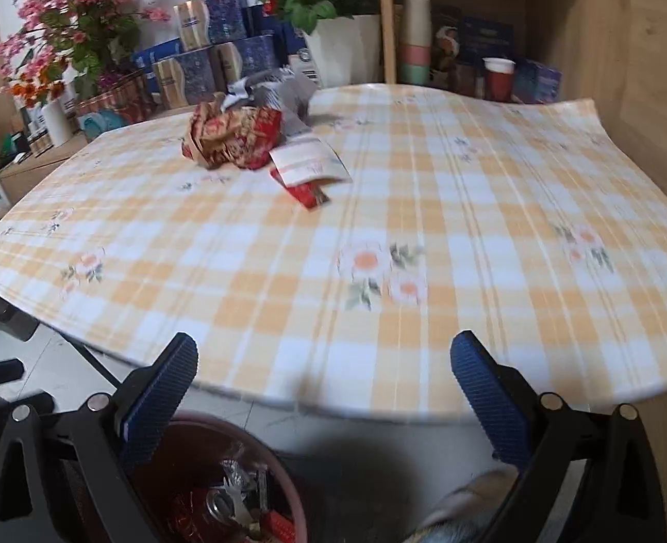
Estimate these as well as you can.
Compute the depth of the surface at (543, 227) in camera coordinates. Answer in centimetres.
23.7 centimetres
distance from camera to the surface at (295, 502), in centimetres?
22.8 centimetres
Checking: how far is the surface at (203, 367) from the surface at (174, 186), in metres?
0.254 metres
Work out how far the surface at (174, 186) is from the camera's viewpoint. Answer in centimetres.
33.6 centimetres
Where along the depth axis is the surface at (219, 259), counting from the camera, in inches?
9.4 inches
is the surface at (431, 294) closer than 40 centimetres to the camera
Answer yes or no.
Yes
